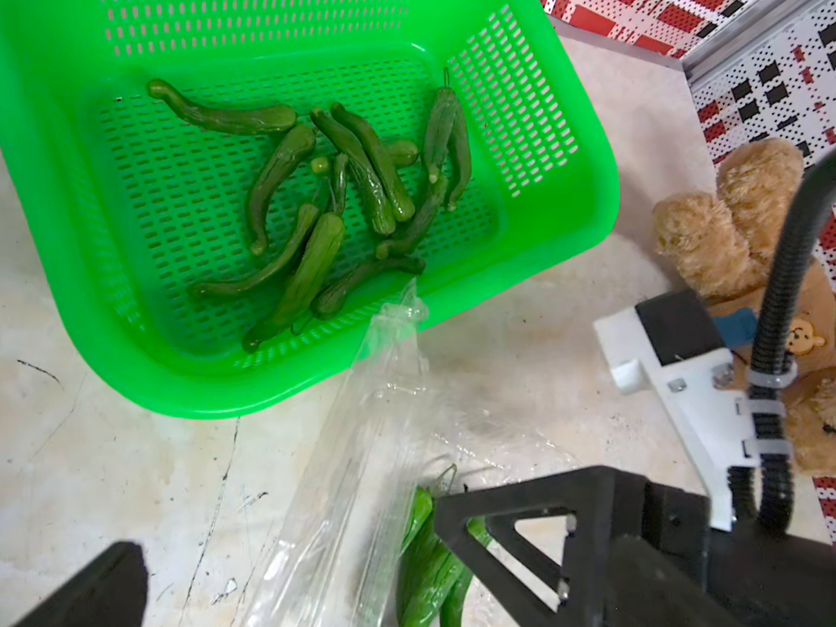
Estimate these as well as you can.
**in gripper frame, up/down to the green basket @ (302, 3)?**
Looks like 10.8cm up.

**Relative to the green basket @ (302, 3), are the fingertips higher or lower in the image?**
In the image, the fingertips appear lower than the green basket @ (302, 3).

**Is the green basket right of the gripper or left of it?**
Left, I think.

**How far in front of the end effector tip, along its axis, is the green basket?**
It's 35.1cm.

